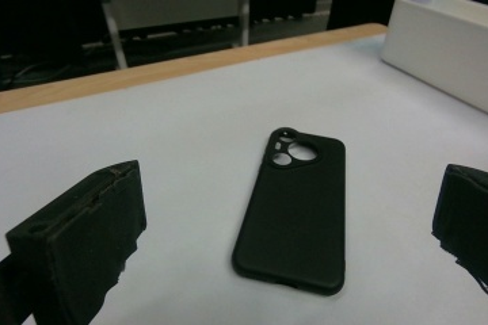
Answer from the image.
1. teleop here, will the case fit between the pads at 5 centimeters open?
no
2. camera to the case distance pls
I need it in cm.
It's 23.6 centimeters away.
